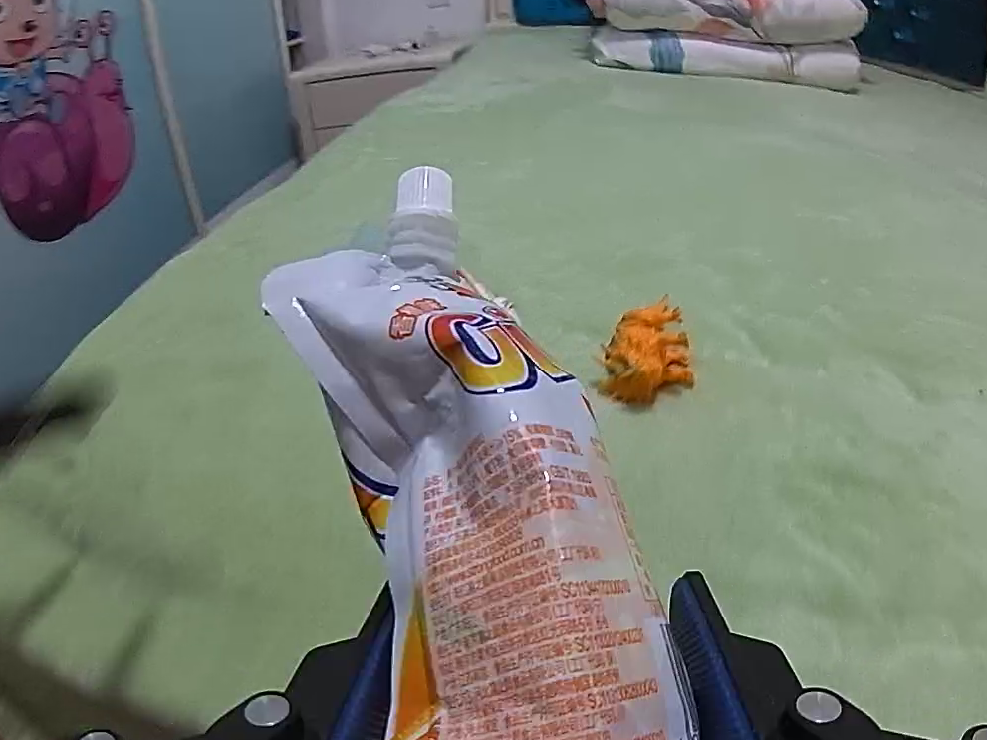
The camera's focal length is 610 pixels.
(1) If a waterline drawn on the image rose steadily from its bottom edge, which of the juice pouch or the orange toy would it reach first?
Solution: the juice pouch
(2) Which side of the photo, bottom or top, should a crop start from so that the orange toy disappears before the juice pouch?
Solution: top
